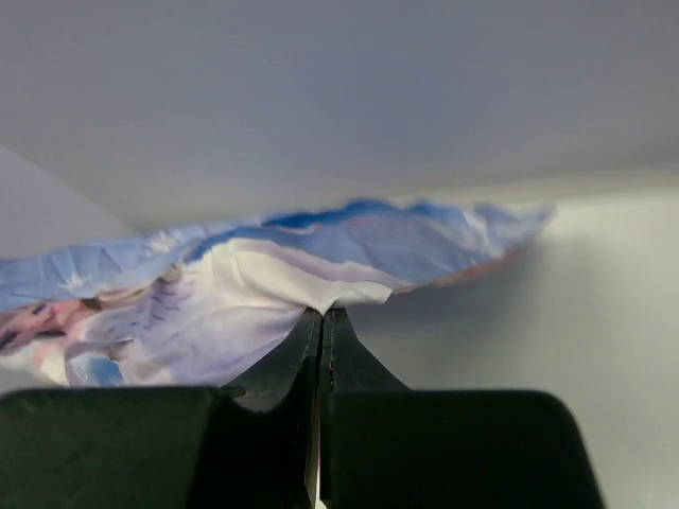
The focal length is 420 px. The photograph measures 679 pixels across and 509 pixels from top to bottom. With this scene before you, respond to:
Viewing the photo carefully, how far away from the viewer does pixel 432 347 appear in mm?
461

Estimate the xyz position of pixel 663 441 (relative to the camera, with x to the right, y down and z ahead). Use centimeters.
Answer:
(25.4, 14.5, 32.7)

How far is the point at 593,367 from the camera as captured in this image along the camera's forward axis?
377 millimetres

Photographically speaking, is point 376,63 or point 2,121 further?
point 2,121

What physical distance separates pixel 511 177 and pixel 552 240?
89 mm

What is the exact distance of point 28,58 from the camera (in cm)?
49.5

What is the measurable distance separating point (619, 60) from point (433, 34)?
157 mm

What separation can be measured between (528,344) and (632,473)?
0.422 feet

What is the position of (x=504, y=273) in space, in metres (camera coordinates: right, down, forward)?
(0.182, 0.017, 0.467)

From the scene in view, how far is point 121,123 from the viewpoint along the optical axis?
0.57 m

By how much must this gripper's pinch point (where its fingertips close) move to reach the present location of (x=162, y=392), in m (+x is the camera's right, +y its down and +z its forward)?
(-0.010, -0.008, -0.115)

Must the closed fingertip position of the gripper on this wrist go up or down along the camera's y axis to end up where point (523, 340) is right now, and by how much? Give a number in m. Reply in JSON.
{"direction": "down", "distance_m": 0.064}

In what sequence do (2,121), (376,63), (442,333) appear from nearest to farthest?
(376,63) → (442,333) → (2,121)

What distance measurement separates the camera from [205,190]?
26.70 inches

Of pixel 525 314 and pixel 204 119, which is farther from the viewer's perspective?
pixel 204 119

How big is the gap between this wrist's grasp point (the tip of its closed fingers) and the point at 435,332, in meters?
0.34

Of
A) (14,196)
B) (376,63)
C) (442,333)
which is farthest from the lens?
(14,196)

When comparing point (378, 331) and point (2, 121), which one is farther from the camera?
point (2, 121)

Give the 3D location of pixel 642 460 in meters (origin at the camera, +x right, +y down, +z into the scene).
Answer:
(0.238, 0.161, 0.328)

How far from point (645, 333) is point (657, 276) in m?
0.06

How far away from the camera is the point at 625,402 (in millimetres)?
352

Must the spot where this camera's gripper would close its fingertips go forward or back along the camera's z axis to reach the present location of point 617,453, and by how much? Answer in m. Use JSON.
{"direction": "forward", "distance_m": 0.188}

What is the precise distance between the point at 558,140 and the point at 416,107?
0.15 metres

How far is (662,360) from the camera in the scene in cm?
35.6

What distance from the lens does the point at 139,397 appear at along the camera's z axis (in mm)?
34

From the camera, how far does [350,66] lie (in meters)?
0.41

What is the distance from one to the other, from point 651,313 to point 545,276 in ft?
0.32
